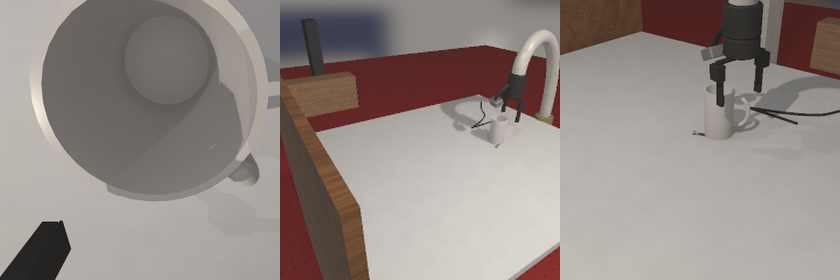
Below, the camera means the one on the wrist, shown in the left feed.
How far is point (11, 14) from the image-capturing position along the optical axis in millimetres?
168

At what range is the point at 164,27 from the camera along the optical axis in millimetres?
150

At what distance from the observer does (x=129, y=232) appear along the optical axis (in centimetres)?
24.4

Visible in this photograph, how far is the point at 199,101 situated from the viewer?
141 millimetres

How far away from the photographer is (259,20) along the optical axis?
140 mm

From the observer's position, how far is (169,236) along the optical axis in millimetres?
239

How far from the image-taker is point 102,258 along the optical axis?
0.27 m

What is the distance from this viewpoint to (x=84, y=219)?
0.24 m
